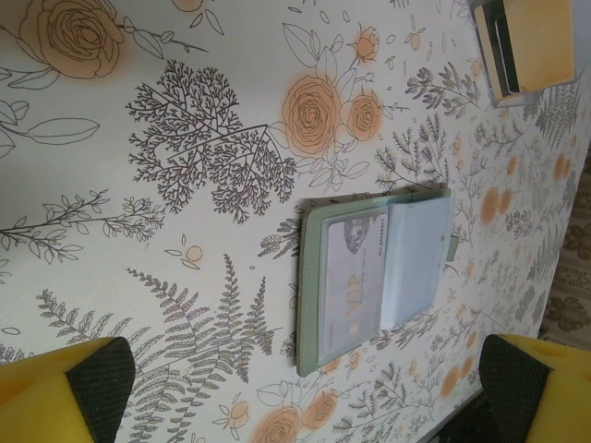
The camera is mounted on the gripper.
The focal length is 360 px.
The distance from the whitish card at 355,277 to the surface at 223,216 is 0.100 metres.
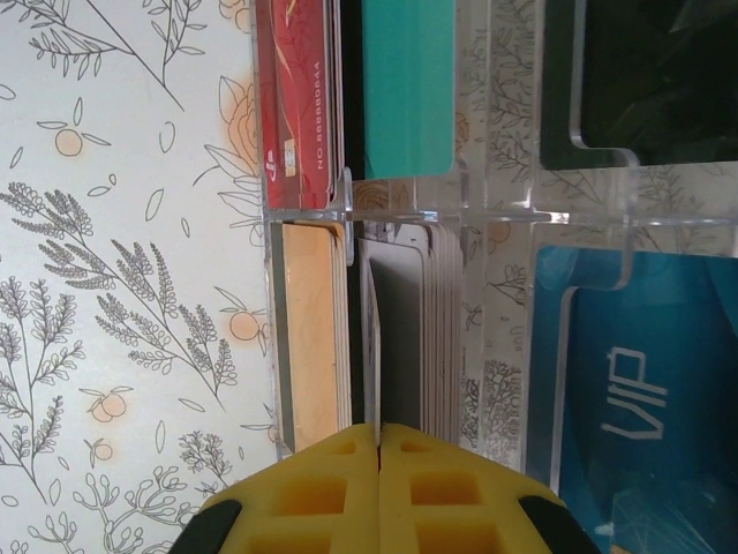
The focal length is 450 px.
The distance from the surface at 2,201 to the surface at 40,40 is 0.057 metres.
